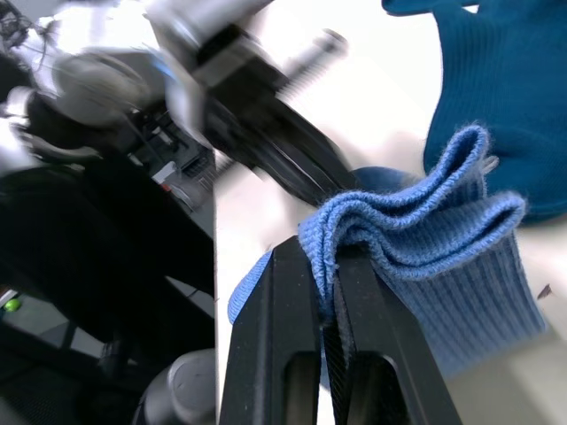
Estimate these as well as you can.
### Depth estimate for the light blue socks at [435, 266], please. I need it in m.
It's about 0.084 metres away.

### Determine whether point [236, 150] is located at a distance greater than 0.08 metres from the camera. True or false?
True.

### Tell me if point [509, 152] is farther away than point [66, 34]. True or false?
False.

### Tell me if point [306, 249] is farther away than point [532, 145]. True or false?
False.

### What depth would a depth sensor at the camera report for point [536, 241]? I need it in m.
The depth is 0.150 metres.

### depth from camera for point [284, 162]
I need it in m.
Roughly 0.168 metres from the viewpoint.

### how far apart the light blue socks at [435, 266] and point [536, 241]
I need it in m.
It's about 0.099 metres.

### What's the length of the vector from point [284, 162] to point [509, 152]? I need it in m.
Looks like 0.115 metres.

